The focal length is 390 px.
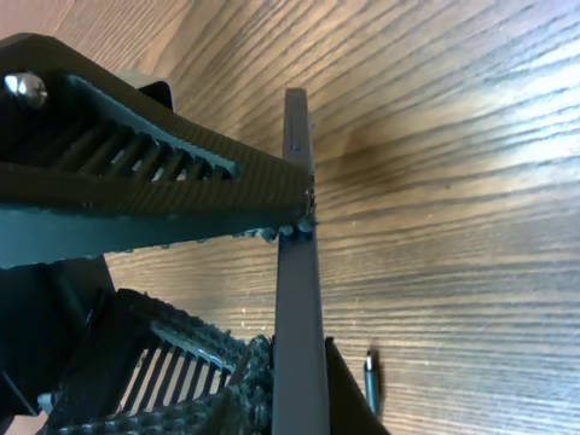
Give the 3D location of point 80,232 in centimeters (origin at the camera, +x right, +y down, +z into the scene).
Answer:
(-3.5, 0.3, 6.7)

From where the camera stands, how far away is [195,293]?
1.025ft

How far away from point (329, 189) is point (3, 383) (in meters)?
0.156

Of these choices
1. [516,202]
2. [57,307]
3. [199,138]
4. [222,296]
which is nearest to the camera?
[199,138]

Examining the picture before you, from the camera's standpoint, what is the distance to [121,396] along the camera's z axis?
0.425 ft

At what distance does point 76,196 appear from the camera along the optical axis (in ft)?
0.215

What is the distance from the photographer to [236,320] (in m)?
0.284

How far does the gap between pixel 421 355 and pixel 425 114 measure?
0.117 meters

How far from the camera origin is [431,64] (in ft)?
0.548

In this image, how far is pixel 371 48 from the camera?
0.184 metres

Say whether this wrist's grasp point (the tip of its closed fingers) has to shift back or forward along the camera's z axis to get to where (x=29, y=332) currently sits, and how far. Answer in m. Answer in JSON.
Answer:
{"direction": "forward", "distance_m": 0.026}

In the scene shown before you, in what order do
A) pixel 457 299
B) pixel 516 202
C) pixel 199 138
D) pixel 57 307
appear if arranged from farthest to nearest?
pixel 457 299 → pixel 516 202 → pixel 57 307 → pixel 199 138

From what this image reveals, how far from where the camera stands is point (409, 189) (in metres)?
0.183

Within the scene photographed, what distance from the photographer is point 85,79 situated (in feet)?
0.300

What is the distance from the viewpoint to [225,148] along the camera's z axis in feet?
0.281

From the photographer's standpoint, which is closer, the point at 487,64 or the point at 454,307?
the point at 487,64

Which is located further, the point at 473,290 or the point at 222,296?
the point at 222,296

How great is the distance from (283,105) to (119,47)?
0.623 ft

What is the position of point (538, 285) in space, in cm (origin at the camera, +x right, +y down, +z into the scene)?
(10.1, 2.8, 15.4)

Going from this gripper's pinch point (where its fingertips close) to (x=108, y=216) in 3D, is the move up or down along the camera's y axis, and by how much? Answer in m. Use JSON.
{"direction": "up", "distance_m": 0.035}

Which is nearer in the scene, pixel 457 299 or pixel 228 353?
pixel 228 353

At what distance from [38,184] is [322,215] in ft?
0.544

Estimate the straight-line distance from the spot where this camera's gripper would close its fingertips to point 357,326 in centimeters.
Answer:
12.8

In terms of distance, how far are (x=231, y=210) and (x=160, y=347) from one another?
95mm

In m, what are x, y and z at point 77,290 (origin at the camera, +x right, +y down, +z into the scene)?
(-0.072, 0.025, 0.136)

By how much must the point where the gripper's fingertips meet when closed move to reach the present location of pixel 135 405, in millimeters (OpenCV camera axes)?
(-54, 27, 35)
